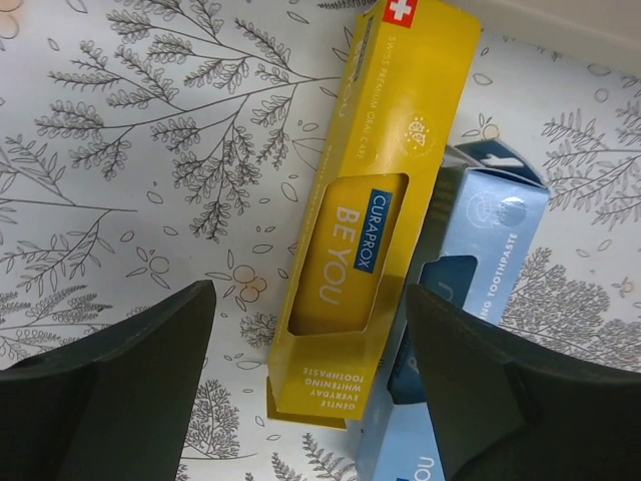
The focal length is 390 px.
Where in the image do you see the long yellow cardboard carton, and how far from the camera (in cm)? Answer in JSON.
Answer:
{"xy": [371, 220], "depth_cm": 14.8}

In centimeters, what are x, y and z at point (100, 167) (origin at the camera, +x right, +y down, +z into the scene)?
(-8.6, -3.1, 15.9)

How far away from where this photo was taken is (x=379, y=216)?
0.481ft

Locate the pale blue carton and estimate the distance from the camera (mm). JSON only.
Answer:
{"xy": [491, 261], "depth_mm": 144}

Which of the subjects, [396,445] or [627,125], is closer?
[396,445]

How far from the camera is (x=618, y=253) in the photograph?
0.198 metres

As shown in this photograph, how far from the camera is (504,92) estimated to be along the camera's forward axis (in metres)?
0.172

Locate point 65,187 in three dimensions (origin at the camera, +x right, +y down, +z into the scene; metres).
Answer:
(-0.101, -0.023, 0.159)

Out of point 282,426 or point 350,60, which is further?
point 282,426

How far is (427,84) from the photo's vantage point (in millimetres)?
132

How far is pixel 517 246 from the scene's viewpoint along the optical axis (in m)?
0.143

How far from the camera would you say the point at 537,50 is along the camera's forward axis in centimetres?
16.9

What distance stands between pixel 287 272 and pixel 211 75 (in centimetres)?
8.8

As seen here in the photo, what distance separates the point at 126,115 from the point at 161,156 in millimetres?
20

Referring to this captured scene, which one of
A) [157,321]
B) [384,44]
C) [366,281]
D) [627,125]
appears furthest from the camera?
[627,125]

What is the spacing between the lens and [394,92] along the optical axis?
0.429 feet

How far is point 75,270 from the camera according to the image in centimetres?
16.7

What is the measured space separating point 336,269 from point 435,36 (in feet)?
0.290

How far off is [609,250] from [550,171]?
2.18 inches
